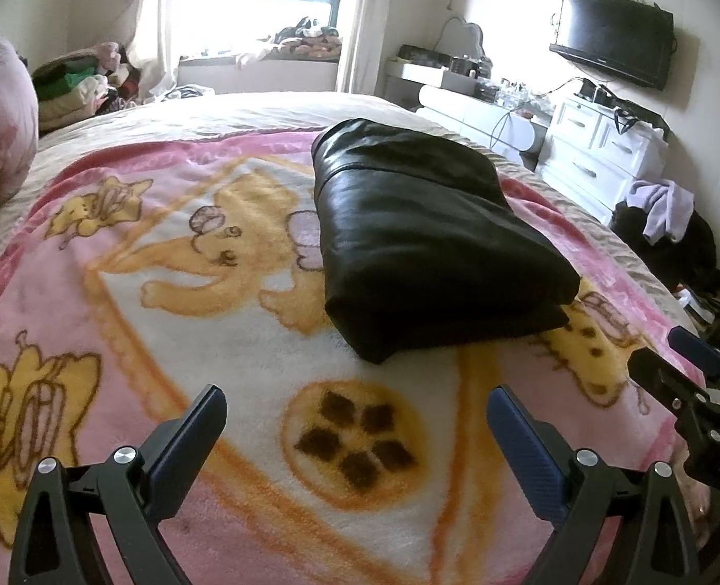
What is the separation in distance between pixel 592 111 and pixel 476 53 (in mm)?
1344

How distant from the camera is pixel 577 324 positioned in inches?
11.26

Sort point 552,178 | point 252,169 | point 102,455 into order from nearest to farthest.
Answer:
point 102,455
point 252,169
point 552,178

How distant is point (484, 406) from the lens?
205 millimetres

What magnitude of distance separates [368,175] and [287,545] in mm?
275

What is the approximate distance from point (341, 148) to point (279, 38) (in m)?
2.693

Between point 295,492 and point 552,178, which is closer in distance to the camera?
point 295,492

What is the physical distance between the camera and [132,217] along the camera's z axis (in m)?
0.330

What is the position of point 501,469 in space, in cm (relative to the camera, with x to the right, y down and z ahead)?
(9.1, 11.2, 16.8)

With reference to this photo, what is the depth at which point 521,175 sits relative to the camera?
70.2cm

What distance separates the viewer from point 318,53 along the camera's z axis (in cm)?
216.6

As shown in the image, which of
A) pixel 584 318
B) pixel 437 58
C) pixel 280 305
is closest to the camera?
pixel 280 305

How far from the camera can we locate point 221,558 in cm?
10.7

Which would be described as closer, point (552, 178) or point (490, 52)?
point (552, 178)

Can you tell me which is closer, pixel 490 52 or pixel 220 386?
pixel 220 386

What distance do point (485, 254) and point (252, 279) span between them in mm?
194

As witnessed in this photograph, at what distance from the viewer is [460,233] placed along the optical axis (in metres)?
0.213

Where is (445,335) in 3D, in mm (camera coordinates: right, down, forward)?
(65, 32, 234)

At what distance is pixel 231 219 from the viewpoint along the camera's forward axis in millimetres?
347

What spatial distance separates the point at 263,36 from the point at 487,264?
2938 millimetres

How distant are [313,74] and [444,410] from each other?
289.5 centimetres

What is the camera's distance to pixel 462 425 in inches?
7.58

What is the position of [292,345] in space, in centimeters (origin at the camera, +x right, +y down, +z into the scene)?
(-4.9, 3.8, 22.5)
